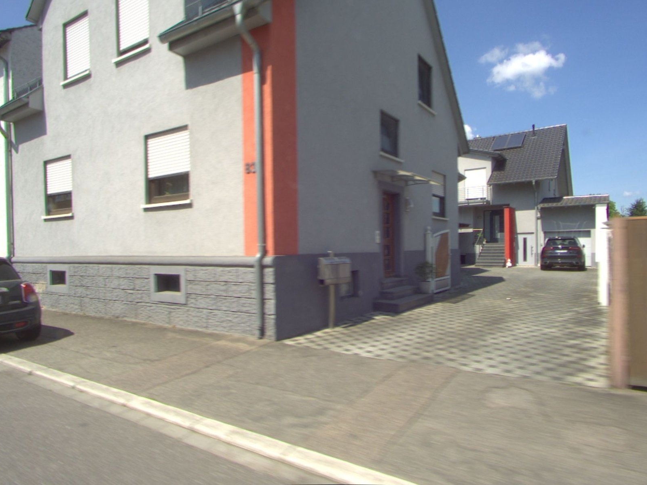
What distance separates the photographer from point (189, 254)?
7.13 meters

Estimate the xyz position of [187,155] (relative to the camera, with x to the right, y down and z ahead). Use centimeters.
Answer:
(-244, -150, 721)

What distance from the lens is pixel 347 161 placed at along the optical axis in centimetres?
776

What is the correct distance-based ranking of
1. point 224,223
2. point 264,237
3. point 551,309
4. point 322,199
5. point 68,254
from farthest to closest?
point 68,254
point 551,309
point 322,199
point 224,223
point 264,237

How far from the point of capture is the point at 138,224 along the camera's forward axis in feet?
26.0

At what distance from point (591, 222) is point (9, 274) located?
26.6 meters

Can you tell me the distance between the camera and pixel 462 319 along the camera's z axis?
742cm

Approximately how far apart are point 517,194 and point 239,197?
23.5 meters

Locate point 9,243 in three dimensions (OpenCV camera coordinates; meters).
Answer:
(-8.34, 0.03, 10.77)

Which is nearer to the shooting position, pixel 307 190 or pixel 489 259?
pixel 307 190

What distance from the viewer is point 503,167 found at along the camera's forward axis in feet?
87.2

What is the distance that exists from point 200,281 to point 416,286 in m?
5.28

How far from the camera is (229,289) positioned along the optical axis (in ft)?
21.5

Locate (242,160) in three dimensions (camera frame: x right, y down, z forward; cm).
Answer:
(-131, -127, 644)

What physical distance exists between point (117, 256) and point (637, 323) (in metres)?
8.54

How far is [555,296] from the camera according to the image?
410 inches

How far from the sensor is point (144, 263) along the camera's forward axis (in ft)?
25.4

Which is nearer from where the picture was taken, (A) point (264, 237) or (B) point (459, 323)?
(A) point (264, 237)

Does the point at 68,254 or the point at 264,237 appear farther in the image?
the point at 68,254

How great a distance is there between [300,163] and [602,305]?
7.44m

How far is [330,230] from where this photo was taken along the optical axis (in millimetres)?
7284

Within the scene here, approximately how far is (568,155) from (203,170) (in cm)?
3213

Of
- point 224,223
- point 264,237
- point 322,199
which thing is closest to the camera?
point 264,237
